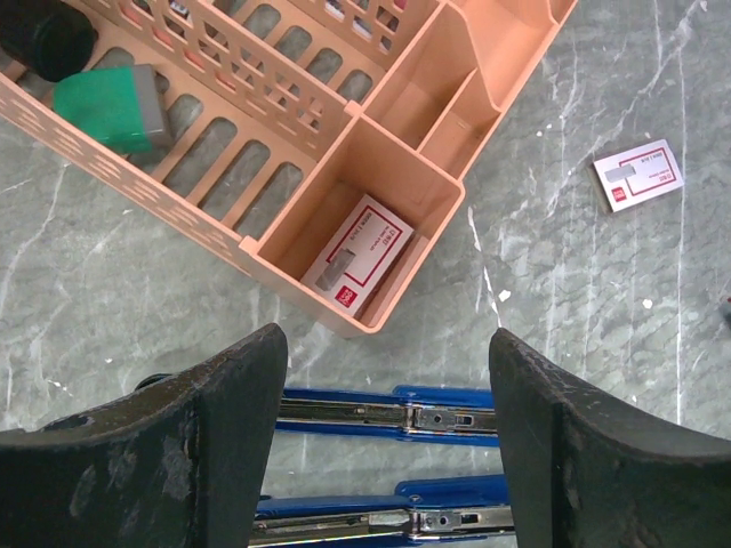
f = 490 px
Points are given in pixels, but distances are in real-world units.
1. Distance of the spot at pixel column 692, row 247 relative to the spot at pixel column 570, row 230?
10.5cm
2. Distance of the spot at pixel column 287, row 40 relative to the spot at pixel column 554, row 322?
25.6cm
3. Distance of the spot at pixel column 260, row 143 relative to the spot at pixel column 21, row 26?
12.6cm
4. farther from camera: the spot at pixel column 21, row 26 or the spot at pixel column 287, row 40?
the spot at pixel column 287, row 40
